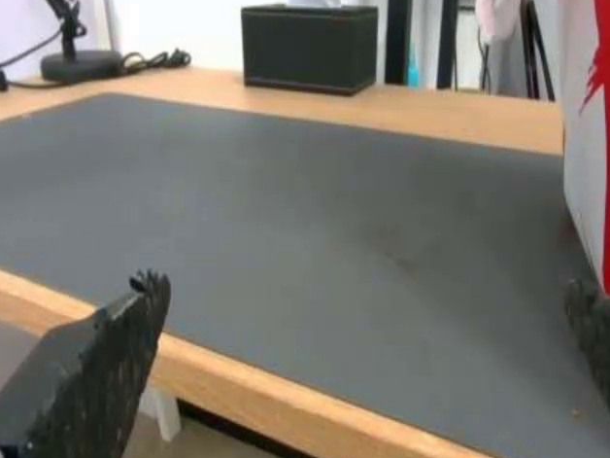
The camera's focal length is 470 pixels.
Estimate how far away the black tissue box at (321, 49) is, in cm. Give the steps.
Physical span ≈ 22.5 cm
Endpoints: (243, 49), (376, 50)
Apparent span = √((376 - 243)² + (50 - 49)²) = 133 px
Distance = focal length × physical span / apparent span = 470 × 22.5 / 133 = 79.5 cm
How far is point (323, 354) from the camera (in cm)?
27.2
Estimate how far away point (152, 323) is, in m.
0.114
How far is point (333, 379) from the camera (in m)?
0.257
